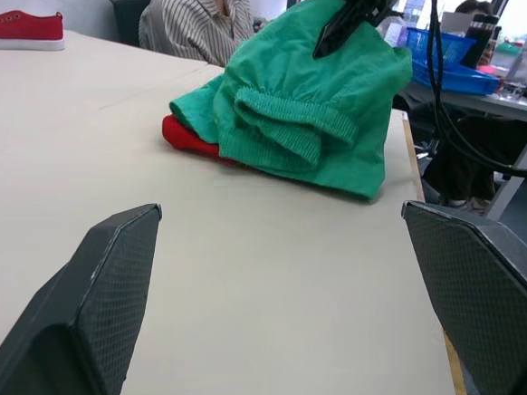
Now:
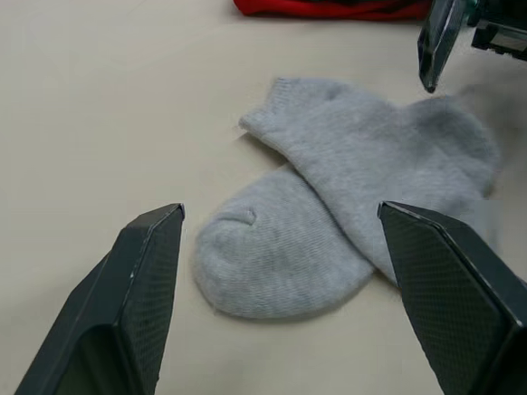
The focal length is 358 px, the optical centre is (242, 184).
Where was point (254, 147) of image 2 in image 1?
hidden
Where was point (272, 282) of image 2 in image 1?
out of view
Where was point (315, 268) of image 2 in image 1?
out of view
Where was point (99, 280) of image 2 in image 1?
on the gripper
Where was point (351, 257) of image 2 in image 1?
out of view
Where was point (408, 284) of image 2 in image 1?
on the gripper
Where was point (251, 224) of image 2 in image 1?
hidden
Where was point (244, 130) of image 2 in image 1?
hidden
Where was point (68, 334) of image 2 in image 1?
on the gripper
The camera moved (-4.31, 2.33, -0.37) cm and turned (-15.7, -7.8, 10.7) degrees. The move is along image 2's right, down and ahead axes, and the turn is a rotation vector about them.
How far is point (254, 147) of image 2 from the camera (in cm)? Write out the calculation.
In image 1: hidden, so can't triangulate
Depth by eye ~ 24.0 cm
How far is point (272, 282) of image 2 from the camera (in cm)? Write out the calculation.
In image 1: out of view, so can't triangulate
Depth by eye ~ 16.6 cm
